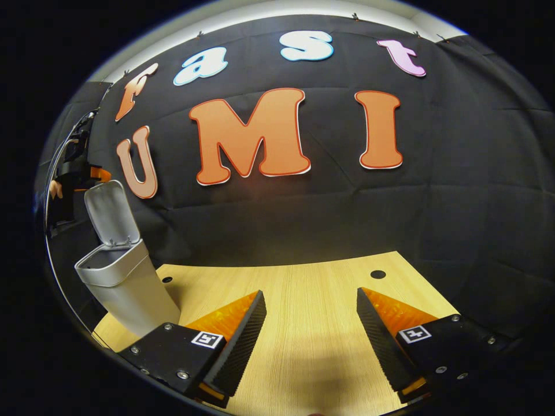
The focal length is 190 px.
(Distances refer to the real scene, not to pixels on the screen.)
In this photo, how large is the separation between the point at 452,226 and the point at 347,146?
2.003 feet

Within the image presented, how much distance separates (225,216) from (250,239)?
0.127 meters

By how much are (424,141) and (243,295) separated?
2.833 feet

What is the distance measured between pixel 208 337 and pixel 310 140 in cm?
55.0

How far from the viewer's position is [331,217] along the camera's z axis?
588 mm

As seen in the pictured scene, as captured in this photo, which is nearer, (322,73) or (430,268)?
(322,73)

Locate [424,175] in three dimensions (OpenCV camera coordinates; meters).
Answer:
(0.518, -0.141, 0.501)

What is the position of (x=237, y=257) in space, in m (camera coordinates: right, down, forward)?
(-0.156, 0.211, 0.674)

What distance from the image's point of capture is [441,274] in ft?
1.845

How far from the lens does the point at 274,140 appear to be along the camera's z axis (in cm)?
51.5

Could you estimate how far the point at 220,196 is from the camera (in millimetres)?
594

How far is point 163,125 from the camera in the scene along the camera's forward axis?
1.725 ft

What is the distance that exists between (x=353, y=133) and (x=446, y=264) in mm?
780

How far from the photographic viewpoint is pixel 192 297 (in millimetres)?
512

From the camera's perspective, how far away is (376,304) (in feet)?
0.324

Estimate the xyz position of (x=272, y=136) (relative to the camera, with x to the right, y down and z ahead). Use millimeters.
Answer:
(-22, -241, 510)

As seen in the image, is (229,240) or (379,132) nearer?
(379,132)

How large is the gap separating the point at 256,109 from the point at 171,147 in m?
0.334

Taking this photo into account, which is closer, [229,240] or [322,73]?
[322,73]

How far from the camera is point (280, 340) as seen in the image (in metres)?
0.330

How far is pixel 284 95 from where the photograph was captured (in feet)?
1.528
